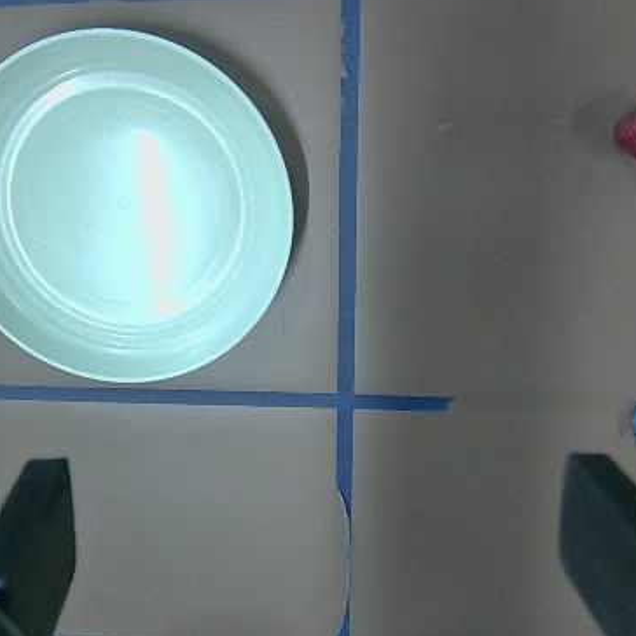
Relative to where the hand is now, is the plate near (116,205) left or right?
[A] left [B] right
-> [A] left
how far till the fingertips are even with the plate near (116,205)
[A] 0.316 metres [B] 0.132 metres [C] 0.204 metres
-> [A] 0.316 metres
